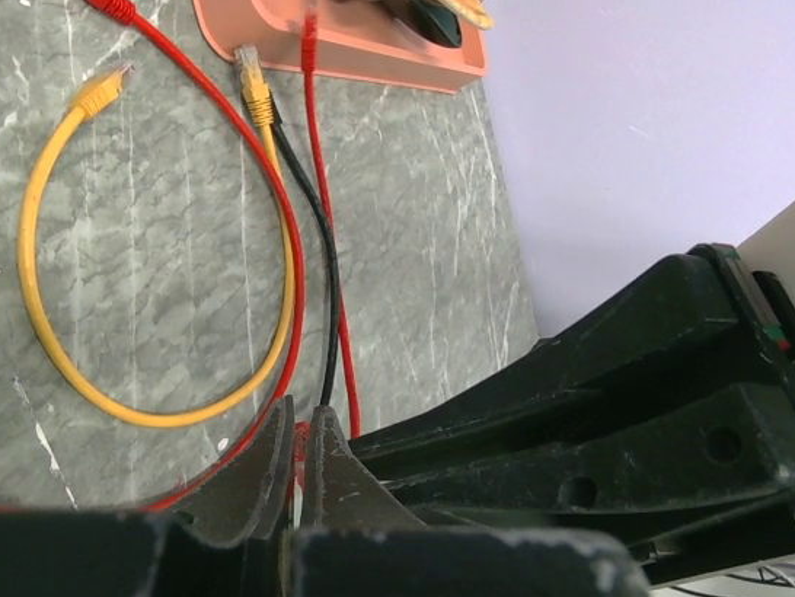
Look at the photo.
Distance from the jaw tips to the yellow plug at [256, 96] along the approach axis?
Roughly 0.241 m ahead of the tips.
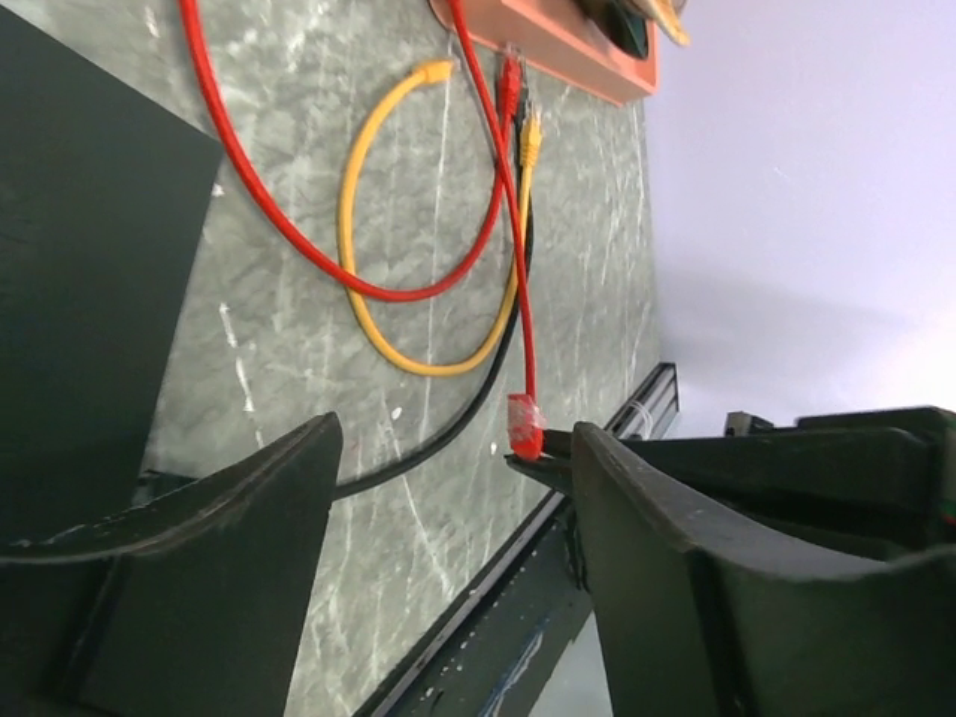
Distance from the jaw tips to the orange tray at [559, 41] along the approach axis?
Roughly 0.335 m ahead of the tips.
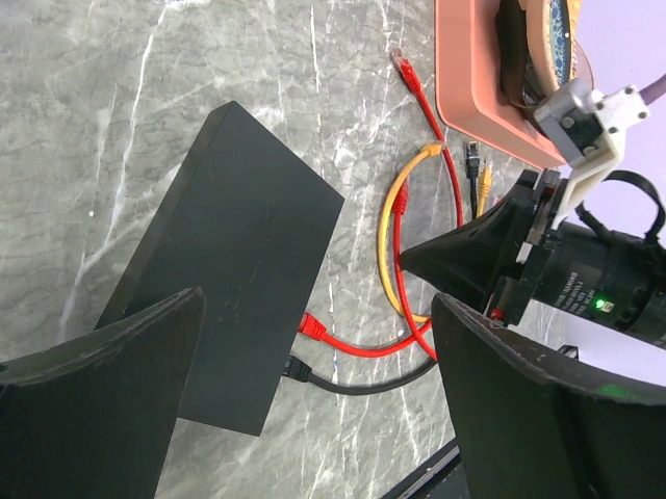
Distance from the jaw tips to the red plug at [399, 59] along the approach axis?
Roughly 0.293 m ahead of the tips.
